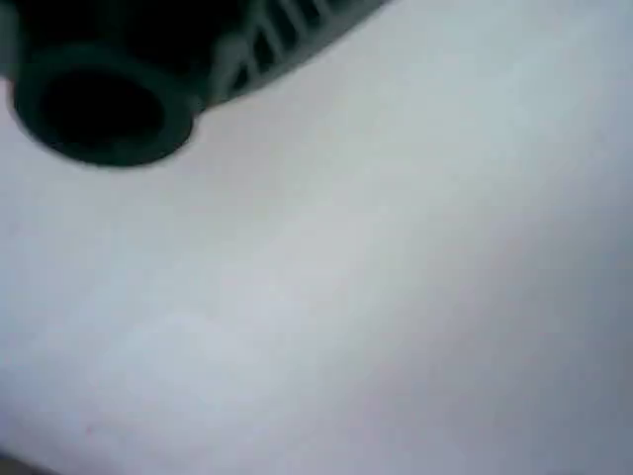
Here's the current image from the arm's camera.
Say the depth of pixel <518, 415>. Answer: 304 mm
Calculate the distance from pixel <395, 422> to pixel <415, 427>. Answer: 15 mm
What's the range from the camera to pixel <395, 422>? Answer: 309 mm
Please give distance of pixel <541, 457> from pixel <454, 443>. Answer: 64 mm
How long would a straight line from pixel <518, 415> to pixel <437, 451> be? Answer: 61 mm
